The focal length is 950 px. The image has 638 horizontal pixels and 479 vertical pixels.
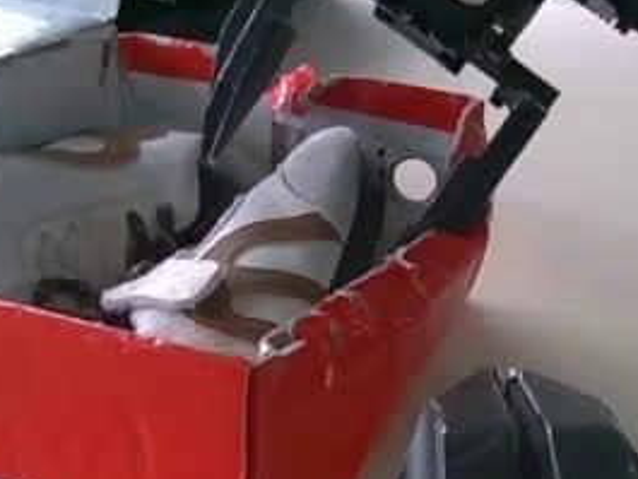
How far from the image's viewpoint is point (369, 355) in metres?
0.186

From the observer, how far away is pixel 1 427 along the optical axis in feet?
0.557

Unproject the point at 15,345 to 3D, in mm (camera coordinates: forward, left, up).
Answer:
(159, 49, -18)

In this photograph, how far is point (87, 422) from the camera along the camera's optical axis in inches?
6.37

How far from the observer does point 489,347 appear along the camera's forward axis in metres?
0.282

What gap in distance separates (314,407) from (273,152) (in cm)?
12.4

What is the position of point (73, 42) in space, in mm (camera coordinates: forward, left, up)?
(277, 66, 53)

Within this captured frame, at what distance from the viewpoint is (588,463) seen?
6.9 centimetres

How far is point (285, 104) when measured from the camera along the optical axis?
27.7 cm

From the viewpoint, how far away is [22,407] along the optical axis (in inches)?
6.52

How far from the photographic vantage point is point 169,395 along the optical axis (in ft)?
0.500

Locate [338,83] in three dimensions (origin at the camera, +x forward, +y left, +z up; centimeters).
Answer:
(27.2, -0.6, 4.3)

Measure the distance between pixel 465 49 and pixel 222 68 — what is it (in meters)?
0.077

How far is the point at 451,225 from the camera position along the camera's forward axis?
0.220 metres
